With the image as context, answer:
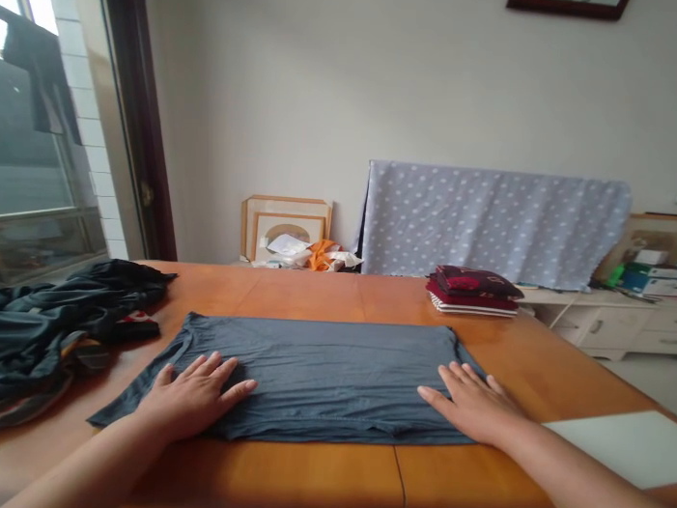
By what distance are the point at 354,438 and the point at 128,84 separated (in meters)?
1.693

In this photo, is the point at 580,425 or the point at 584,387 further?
the point at 584,387

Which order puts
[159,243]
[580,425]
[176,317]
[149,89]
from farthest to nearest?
[159,243], [149,89], [176,317], [580,425]

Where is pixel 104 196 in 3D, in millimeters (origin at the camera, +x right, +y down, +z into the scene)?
(-1071, -348, 1451)

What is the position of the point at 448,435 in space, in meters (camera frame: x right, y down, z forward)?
(0.139, 0.303, 0.370)

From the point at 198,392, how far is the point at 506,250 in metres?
1.664

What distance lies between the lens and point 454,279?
2.448ft

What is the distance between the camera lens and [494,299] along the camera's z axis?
735mm

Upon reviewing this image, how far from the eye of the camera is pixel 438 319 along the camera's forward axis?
74.8 centimetres

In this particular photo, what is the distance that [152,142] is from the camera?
1340mm

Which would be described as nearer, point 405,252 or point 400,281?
point 400,281

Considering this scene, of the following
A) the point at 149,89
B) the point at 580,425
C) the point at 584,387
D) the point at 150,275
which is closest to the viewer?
the point at 580,425

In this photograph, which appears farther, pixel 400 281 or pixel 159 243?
pixel 159 243

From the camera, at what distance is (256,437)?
35.6 centimetres

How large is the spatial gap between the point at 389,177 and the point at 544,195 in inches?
30.11

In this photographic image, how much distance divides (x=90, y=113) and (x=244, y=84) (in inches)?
25.11

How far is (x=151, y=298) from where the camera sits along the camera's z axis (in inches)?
26.85

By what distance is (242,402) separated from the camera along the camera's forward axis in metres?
0.412

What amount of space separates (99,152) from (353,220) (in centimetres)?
115.9

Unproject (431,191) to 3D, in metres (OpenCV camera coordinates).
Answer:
(0.445, -0.391, 1.477)

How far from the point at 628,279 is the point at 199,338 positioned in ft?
8.026

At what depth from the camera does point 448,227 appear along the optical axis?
5.096 ft

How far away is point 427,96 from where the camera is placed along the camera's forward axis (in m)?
1.340
